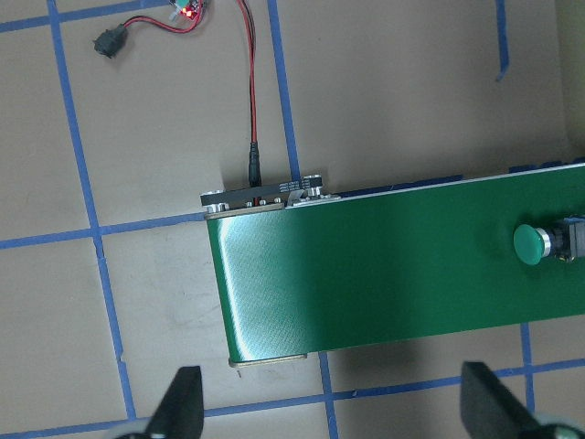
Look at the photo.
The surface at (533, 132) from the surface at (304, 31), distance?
27.7 cm.
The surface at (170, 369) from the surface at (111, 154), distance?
26.2 cm.
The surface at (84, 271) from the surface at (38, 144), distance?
15.3 cm.
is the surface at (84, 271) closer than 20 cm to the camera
No.
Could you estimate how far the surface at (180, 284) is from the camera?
49.7 cm.
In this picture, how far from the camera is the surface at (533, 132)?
47.2 cm.
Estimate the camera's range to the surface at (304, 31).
46.2 cm.
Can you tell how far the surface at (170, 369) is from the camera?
50.9 cm.
